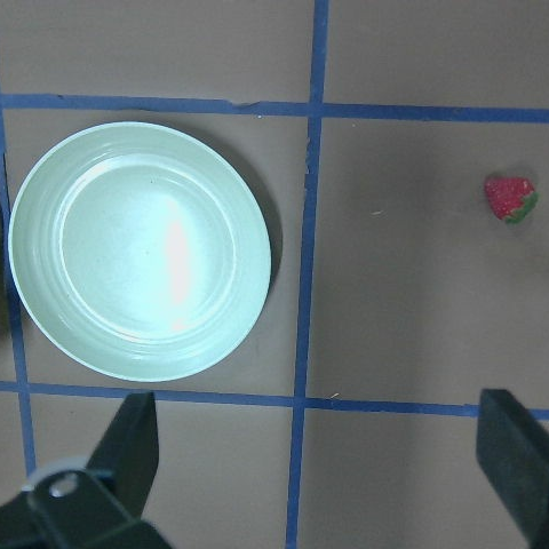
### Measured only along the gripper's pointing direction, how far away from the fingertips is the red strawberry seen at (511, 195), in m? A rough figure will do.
0.23 metres

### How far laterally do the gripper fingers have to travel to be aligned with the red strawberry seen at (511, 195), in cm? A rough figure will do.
right by 14 centimetres

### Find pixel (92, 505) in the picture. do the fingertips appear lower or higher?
higher

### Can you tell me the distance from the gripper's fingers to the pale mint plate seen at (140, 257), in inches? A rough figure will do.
11 inches

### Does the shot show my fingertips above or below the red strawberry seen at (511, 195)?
below

